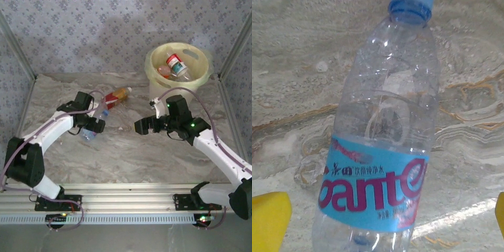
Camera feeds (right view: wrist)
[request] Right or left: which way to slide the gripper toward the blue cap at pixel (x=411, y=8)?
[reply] right
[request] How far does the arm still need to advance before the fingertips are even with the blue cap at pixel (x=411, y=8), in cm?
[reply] 9.3
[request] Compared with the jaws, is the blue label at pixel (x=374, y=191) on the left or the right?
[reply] left
